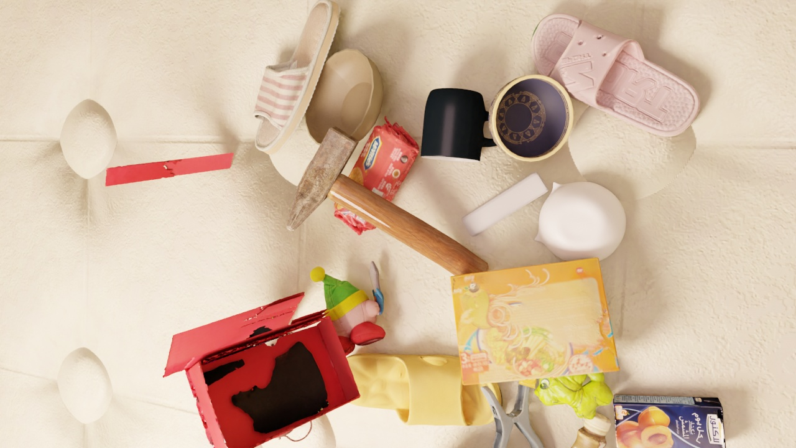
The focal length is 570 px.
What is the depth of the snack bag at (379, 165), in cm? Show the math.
Opposite edges: (402, 126), (366, 188)
True span ~ 10.8 cm
Span in the image = sqrt((402 - 366)**2 + (188 - 126)**2) = 72 px
Depth = focal length * true span / span in the image = 570 * 10.8 / 72 = 85.5 cm
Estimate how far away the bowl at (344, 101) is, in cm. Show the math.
Opposite edges: (356, 50), (356, 141)
True span ~ 13.9 cm
Span in the image = 141 - 50 = 91 px
Depth = focal length * true span / span in the image = 570 * 13.9 / 91 = 87.1 cm
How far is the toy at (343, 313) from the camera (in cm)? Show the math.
Opposite edges: (314, 267), (353, 351)
True span ~ 14.3 cm
Span in the image = sqrt((353 - 314)**2 + (351 - 267)**2) = 93 px
Depth = focal length * true span / span in the image = 570 * 14.3 / 93 = 87.6 cm
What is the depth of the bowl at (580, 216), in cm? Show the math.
Opposite edges: (538, 220), (626, 221)
True span ~ 11.8 cm
Span in the image = sqrt((626 - 538)**2 + (221 - 220)**2) = 88 px
Depth = focal length * true span / span in the image = 570 * 11.8 / 88 = 76.4 cm
